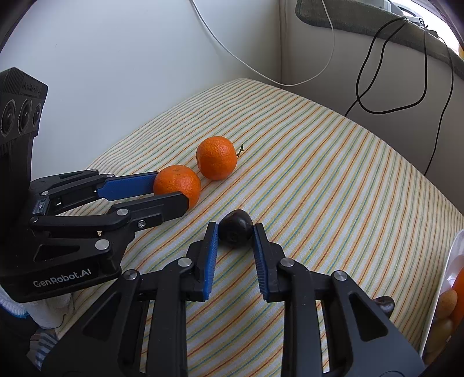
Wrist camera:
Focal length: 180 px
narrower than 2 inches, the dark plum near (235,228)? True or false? True.
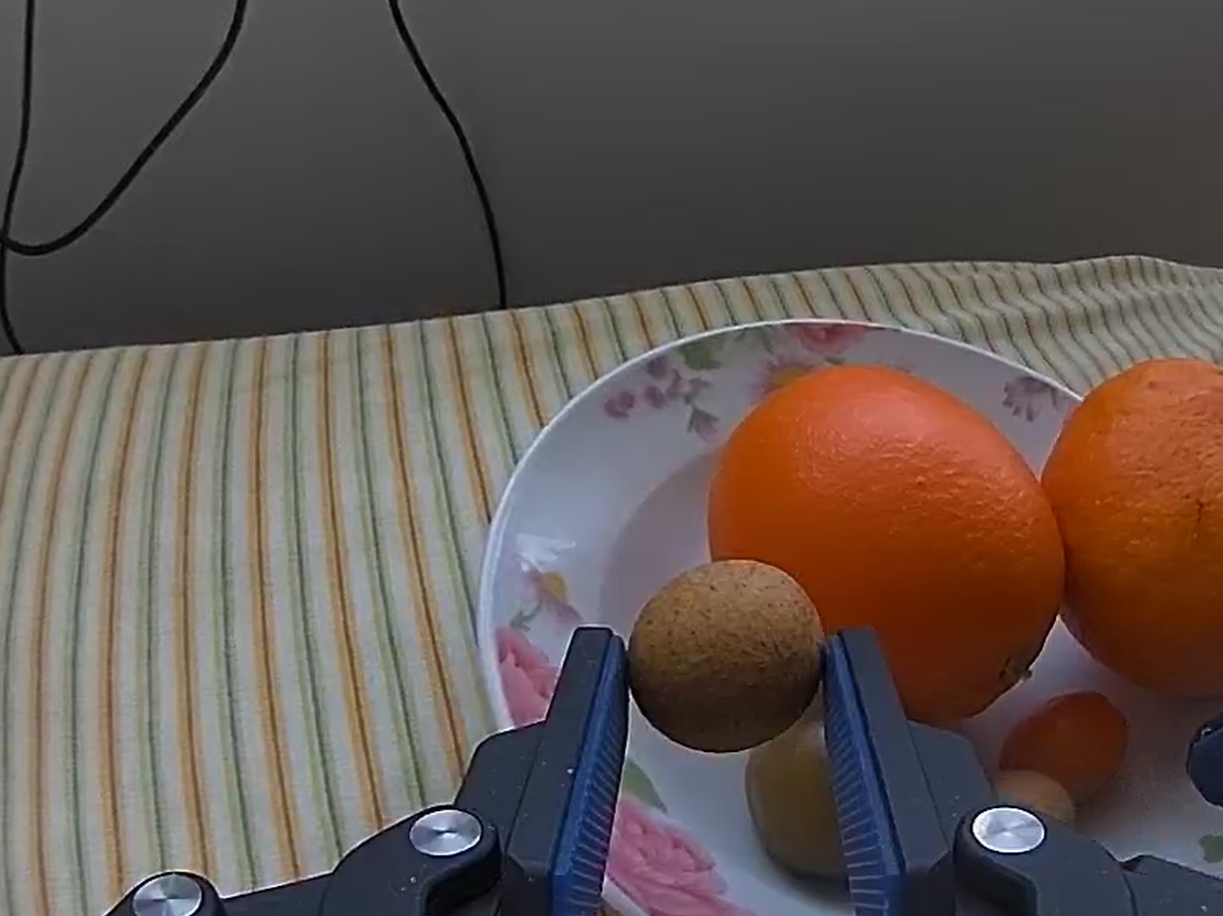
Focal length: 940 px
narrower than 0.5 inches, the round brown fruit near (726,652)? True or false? False.
